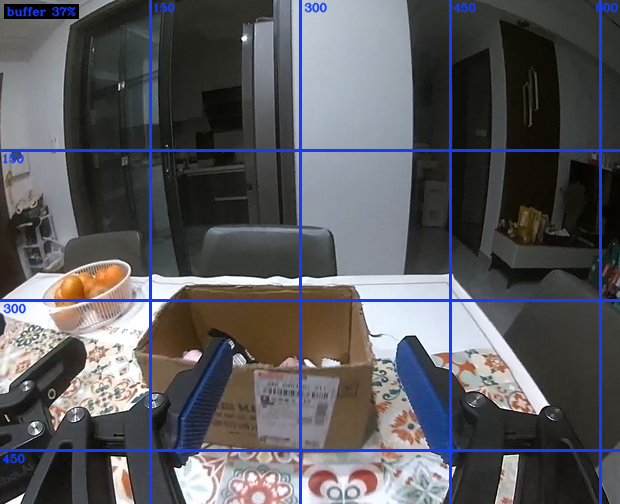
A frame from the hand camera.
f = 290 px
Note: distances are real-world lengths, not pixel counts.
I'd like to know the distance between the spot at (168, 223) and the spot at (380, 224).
126 cm
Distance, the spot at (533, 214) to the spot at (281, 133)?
199 cm
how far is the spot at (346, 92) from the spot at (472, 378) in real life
131 cm
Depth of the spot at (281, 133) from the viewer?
136 cm
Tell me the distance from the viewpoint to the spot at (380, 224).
149 cm
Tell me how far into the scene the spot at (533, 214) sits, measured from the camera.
183 cm
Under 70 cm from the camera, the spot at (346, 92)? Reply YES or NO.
NO
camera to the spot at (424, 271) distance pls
238 cm
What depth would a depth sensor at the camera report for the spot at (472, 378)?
37 cm
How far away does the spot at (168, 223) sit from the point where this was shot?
169 cm
